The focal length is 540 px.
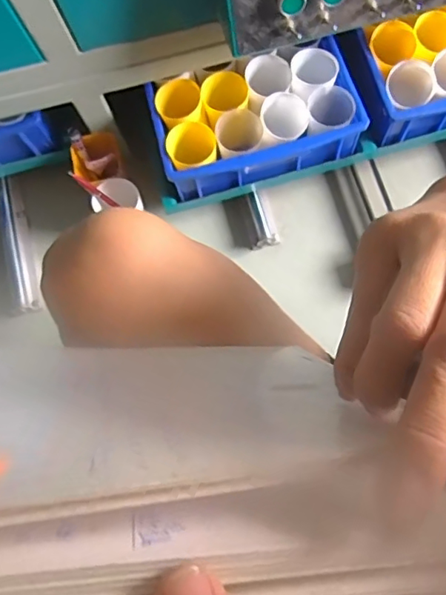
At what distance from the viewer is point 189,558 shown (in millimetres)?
147

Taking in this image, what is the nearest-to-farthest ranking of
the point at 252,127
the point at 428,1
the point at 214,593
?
the point at 214,593
the point at 428,1
the point at 252,127

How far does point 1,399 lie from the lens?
23.8 cm

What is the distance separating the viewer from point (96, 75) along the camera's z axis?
660 mm

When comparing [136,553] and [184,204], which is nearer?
[136,553]

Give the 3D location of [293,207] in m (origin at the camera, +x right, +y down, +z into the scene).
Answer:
(0.108, -0.140, 0.816)

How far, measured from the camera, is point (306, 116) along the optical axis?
2.271 ft

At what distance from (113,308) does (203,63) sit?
462 millimetres

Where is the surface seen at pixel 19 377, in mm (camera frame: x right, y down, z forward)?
(-94, 36, 264)

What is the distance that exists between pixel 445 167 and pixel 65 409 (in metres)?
0.76

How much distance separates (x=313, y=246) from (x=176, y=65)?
323 mm

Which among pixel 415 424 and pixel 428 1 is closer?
pixel 415 424

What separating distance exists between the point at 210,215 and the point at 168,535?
2.210 feet

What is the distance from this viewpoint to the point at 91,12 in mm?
561

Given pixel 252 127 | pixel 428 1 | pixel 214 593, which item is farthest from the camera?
pixel 252 127

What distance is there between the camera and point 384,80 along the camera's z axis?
27.41 inches

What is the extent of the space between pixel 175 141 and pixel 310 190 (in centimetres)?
23.3

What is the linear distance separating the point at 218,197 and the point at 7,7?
0.35m

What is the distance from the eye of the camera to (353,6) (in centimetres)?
55.0

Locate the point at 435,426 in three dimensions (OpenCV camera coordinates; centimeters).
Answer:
(5.8, 3.5, 14.6)

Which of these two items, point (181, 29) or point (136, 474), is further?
point (181, 29)

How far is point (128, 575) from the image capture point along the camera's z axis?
145 millimetres

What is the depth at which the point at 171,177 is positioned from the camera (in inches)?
26.89
